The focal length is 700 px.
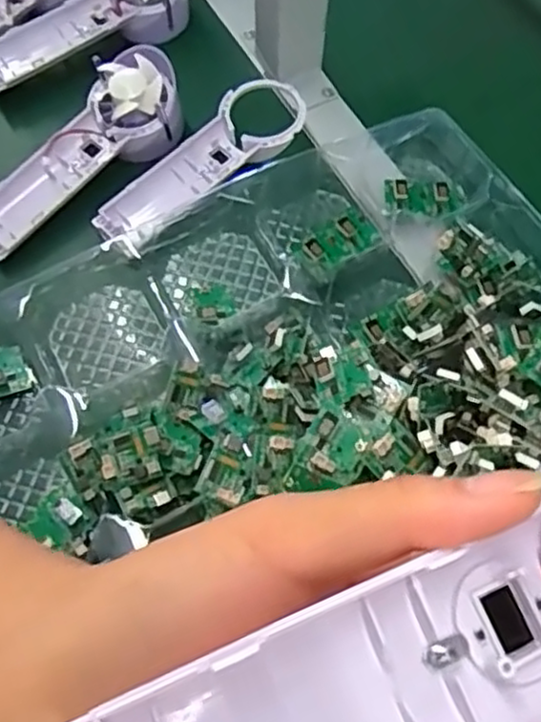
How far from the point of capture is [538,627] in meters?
0.170

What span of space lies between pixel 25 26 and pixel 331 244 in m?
0.299

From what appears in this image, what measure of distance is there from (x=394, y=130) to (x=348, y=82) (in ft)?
0.910

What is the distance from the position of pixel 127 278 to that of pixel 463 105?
51.6 cm

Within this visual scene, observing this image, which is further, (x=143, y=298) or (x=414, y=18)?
(x=414, y=18)

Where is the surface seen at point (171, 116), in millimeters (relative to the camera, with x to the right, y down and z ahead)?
(-70, -172, 480)

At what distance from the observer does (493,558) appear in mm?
174

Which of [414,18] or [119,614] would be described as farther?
[414,18]

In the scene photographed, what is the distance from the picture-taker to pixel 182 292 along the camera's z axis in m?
0.440

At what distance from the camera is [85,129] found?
0.474 meters

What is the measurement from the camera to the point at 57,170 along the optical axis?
475mm

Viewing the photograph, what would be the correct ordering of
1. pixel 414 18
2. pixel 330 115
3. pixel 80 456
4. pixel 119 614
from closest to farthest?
1. pixel 119 614
2. pixel 80 456
3. pixel 330 115
4. pixel 414 18

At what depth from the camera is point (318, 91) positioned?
0.524 meters

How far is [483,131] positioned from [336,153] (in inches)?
17.03

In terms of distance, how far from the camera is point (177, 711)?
0.146 meters

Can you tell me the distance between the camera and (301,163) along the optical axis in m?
0.449

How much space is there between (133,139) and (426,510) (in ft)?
1.271

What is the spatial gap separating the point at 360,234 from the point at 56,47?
0.944 feet

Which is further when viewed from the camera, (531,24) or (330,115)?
(531,24)

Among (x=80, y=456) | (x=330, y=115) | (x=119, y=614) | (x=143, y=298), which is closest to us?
(x=119, y=614)

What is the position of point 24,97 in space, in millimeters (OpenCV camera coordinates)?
(-188, -201, 519)

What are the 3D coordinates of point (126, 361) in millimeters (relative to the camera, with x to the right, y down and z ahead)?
(-86, -1, 421)

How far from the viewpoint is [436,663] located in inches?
6.48
